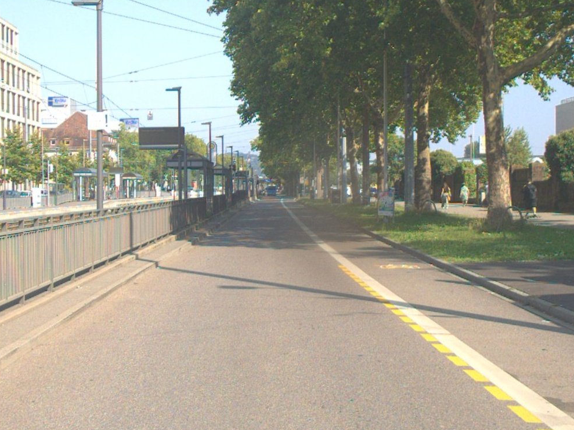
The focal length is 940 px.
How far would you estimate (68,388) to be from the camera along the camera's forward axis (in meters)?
7.32

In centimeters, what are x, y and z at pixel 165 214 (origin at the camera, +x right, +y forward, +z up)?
(-331, 2524, 3)

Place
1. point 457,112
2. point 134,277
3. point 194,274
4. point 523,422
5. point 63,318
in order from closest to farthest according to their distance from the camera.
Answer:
1. point 523,422
2. point 63,318
3. point 134,277
4. point 194,274
5. point 457,112

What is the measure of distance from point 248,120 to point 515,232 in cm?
2881

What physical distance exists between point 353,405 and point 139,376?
1.92 m

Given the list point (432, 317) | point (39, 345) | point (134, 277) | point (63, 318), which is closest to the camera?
point (39, 345)

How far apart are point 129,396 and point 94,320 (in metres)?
4.26

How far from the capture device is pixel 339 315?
40.7 ft

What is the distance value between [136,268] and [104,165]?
2118mm

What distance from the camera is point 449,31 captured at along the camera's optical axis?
1371 inches

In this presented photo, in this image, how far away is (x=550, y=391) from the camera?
781 centimetres

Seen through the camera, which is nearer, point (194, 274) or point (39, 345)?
point (39, 345)

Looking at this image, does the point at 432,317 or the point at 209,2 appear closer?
the point at 432,317

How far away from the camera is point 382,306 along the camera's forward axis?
43.9ft

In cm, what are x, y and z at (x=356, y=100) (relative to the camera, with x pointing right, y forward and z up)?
(437, 5996, 698)

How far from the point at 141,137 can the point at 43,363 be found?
26085mm

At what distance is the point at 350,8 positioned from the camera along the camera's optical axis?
34.3 metres

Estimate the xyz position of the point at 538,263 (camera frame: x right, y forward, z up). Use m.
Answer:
(5.06, 19.34, -0.93)

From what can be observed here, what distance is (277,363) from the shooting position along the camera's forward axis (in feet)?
28.6

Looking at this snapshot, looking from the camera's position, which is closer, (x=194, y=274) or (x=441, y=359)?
(x=441, y=359)

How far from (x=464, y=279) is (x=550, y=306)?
15.8 ft

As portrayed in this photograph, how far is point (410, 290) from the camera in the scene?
15605 millimetres

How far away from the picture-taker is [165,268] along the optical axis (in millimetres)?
19345
